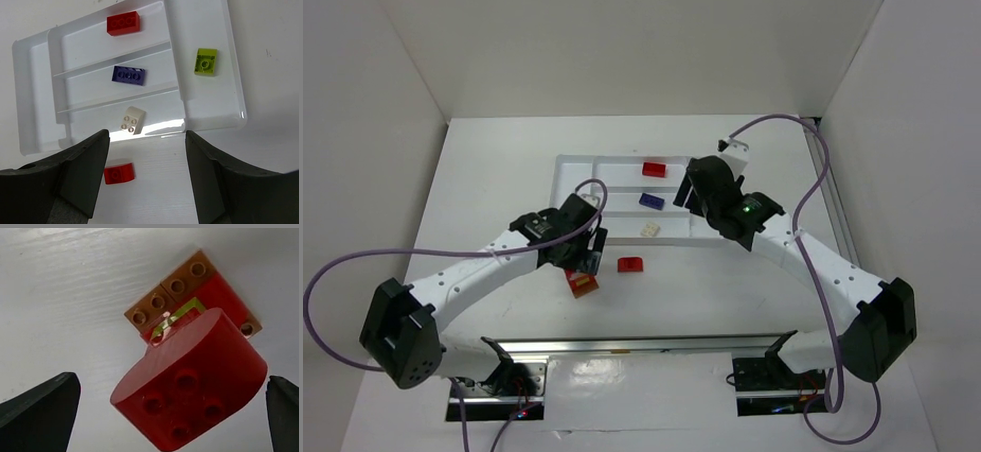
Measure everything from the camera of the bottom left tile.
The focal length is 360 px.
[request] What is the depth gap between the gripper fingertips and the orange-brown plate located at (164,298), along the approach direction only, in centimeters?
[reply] Around 8.4 centimeters to go.
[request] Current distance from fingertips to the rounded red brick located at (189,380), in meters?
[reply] Estimated at 0.017 meters.
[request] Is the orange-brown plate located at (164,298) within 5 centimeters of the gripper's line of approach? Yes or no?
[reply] Yes.
